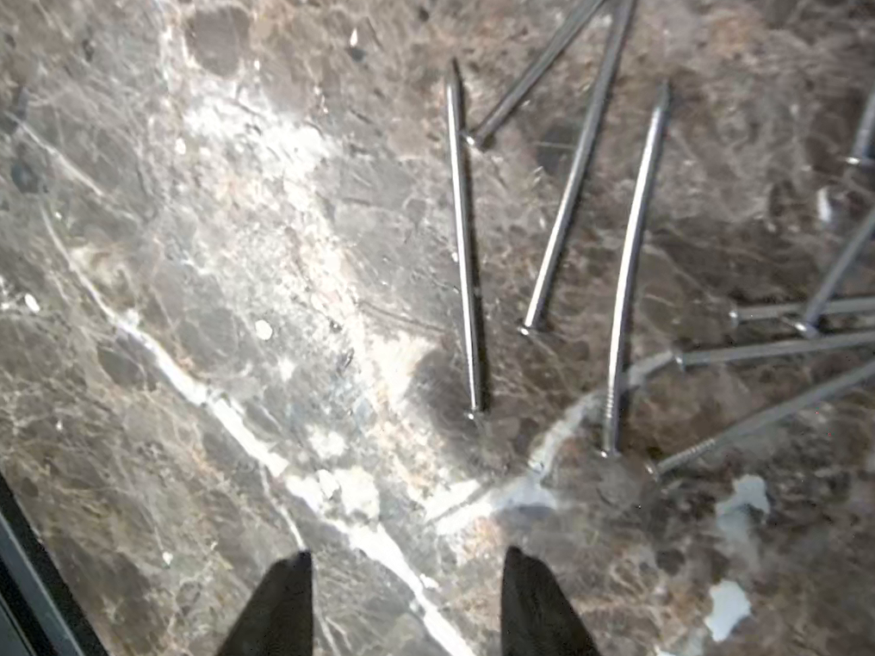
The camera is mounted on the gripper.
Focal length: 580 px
Determine whether the nail near x=662, y=103 is within 20 cm of the end-effector fingertips. True or false? true
